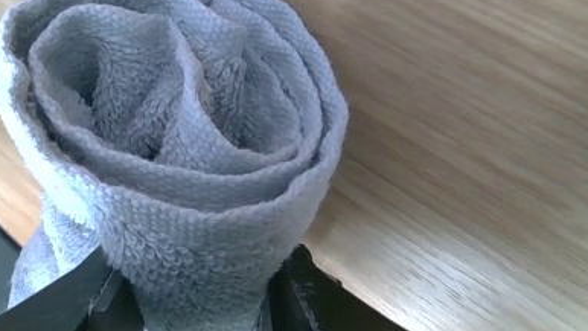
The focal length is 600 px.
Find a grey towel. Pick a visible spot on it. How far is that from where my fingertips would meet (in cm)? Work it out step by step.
Where the fingertips would meet: at (201, 233), depth: about 14.9 cm
Grey towel: at (171, 104), depth: about 10.6 cm
Ahead = object depth - fingertip depth = 10.6 - 14.9 = -4.3 cm
Right of the fingertips: about -0.4 cm
Down from the fingertips: about -2.8 cm
Distance = sqrt(ahead^2 + right^2 + down^2) = sqrt((-4.3)^2 + (-0.4)^2 + (-2.8)^2) = 5.1 cm
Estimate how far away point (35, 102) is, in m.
0.098
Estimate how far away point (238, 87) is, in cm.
11.0
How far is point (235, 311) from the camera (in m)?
0.106
